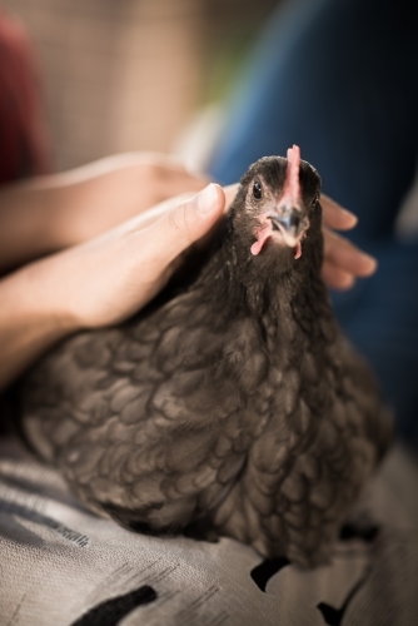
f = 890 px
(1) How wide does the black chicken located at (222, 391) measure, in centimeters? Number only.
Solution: 20.0
